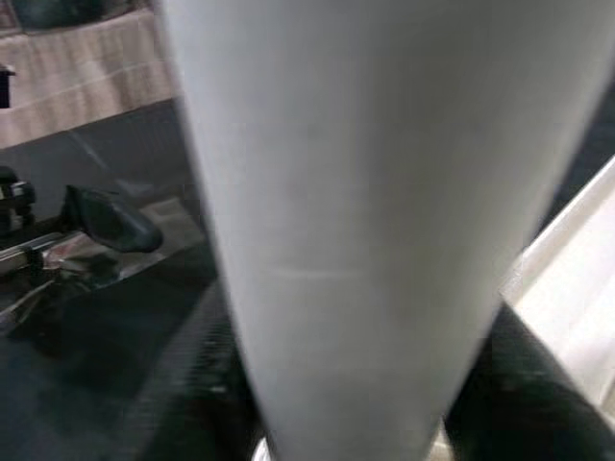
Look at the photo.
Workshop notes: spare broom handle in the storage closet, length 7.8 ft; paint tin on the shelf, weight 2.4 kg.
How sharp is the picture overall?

It is soft and blurry, with little fine detail.

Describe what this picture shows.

A big, smooth grey tapered shape fills the middle of a blurry close-up view, with a dark surface, some black equipment and beige fabric to the left and a pale slanted surface to the right.

What's nearer the camera in this picture, the spot at pixel x=471, y=89 or the spot at pixel x=85, y=435? Tell me briefly.

The spot at pixel x=471, y=89 sits closer.

As seen in the photo, which lies farther from the camera: the spot at x=335, y=210 or the spot at pixel x=32, y=412? Tell me briefly.

The spot at pixel x=32, y=412, it's more distant.

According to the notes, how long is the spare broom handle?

The spare broom handle is 7.8 ft long.

What's the length of the vector from the spot at pixel x=262, y=39 to the spot at x=335, y=210? Round it. Tell me briefly.

I get 2 centimetres.

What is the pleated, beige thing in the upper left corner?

Hanging fabric, like a curtain

